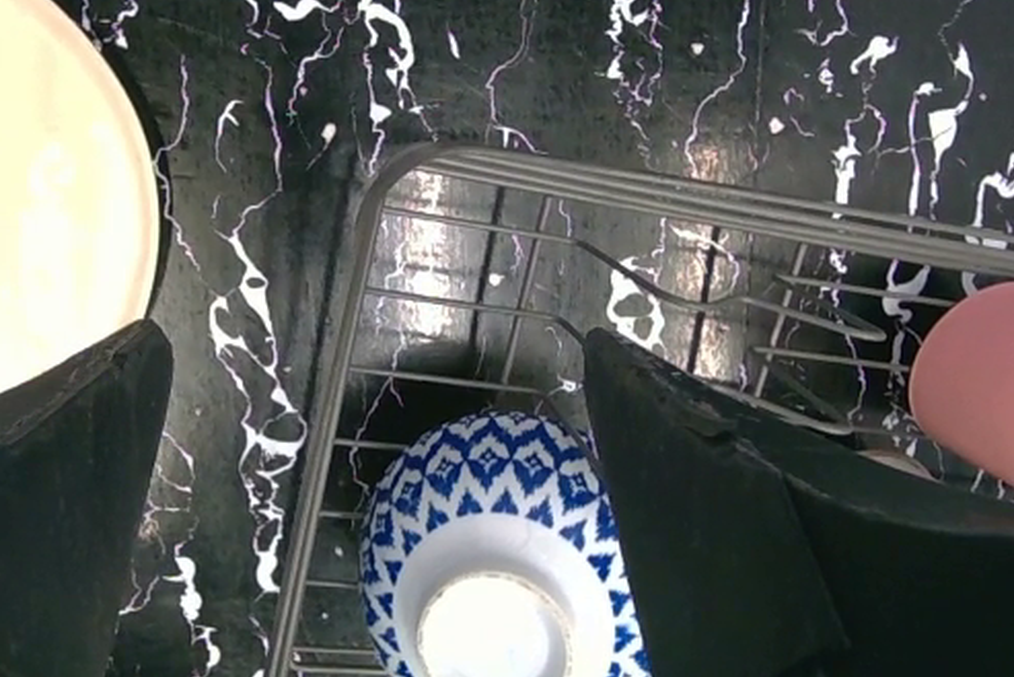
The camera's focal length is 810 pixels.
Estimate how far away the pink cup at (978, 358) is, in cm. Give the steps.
Physical span ≈ 6.8 cm
Endpoints: (978, 293), (978, 466)
Span in the image = 466 - 293 = 173 px
Depth = focal length * physical span / span in the image = 810 * 6.8 / 173 = 31.8 cm
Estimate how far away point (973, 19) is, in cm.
34.2
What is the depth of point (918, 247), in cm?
35.4
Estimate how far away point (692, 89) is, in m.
0.329
